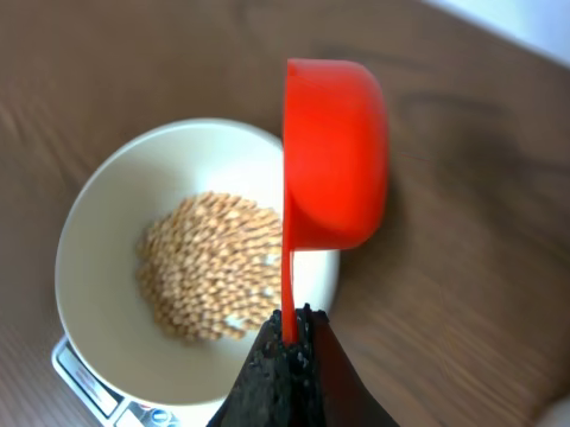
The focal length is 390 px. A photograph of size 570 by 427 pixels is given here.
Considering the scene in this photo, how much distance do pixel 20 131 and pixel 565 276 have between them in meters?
0.508

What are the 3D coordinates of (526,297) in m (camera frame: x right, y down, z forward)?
(0.179, 0.062, 0.284)

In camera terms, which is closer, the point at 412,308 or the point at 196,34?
the point at 412,308

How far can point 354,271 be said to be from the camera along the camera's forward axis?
30.7cm

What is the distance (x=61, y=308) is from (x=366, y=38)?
0.332 metres

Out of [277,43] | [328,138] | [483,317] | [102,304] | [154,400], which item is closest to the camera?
[328,138]

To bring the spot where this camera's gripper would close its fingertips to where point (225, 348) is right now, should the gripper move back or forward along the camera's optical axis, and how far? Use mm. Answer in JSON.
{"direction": "forward", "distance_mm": 167}

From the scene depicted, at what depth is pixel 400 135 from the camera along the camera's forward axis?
0.330 m

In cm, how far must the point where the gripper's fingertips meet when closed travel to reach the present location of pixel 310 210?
3.6

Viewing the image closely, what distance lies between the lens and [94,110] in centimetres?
38.4

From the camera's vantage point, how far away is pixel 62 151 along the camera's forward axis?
377 millimetres

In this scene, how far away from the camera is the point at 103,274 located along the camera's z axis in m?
0.258

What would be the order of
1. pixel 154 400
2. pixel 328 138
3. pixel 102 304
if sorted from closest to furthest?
pixel 328 138 < pixel 154 400 < pixel 102 304

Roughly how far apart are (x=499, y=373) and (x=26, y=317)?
386mm

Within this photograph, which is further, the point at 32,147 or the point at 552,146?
the point at 32,147

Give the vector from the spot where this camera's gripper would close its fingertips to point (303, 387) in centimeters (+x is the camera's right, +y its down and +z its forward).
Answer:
(0.4, -0.4, -2.8)

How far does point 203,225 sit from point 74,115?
212mm

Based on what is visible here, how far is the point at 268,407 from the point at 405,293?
10.03 inches

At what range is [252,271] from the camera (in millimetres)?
274

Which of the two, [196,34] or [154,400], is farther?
[196,34]

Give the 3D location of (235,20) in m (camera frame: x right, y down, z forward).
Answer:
(-0.050, -0.196, 0.388)

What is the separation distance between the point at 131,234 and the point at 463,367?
10.22 inches

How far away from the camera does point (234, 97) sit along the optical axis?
364 mm

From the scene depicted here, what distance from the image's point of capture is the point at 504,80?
0.330m

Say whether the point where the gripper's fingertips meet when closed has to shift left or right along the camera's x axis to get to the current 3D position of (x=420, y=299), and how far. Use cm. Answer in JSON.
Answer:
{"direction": "right", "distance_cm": 10.4}

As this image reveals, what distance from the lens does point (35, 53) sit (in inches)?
16.32

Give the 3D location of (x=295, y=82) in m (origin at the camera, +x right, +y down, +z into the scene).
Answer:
(0.003, -0.035, 0.103)
